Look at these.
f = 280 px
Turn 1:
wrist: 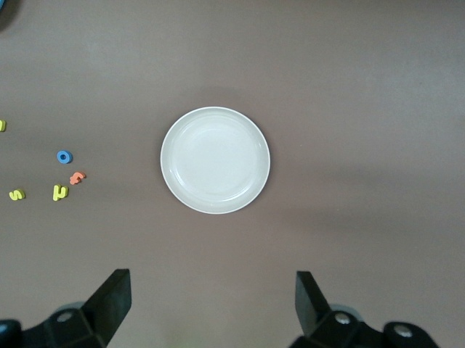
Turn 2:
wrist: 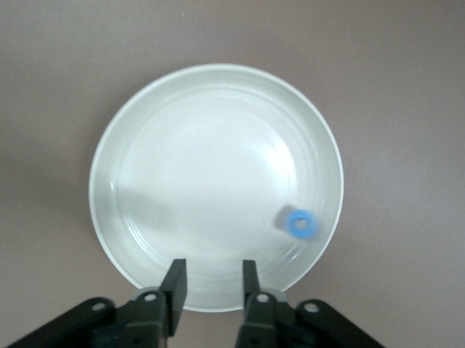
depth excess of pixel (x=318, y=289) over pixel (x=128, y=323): 6.9 in
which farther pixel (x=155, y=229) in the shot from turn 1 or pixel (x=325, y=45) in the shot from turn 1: pixel (x=155, y=229) in the shot from turn 1
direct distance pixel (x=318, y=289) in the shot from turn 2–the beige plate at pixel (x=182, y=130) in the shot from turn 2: 7.9 in
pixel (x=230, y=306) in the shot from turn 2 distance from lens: 9.4 in
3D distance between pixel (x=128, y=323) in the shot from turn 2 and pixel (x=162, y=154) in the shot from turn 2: 5.6 in
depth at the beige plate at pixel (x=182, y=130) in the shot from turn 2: 8.7 in
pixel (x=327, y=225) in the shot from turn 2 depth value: 9.4 in
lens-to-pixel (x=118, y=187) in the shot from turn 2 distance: 8.6 in
